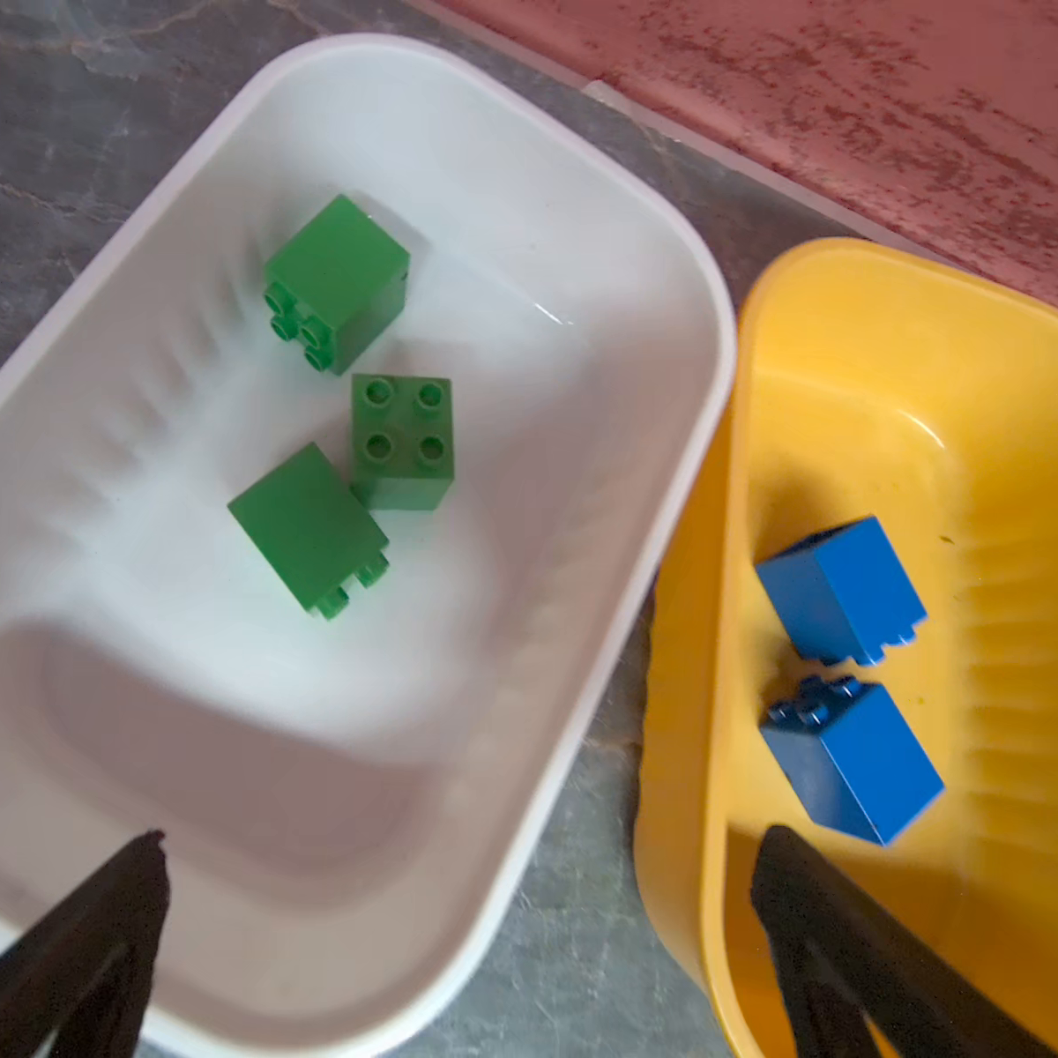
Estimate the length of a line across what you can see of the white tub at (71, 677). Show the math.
True span ≈ 16.3 cm
Edge pixels: (6, 365), (581, 734)
Apparent span = √((581 − 6)² + (734 − 365)²) = 683 px
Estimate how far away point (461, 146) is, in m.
0.202
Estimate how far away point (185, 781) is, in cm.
18.6
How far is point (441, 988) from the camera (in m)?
0.132
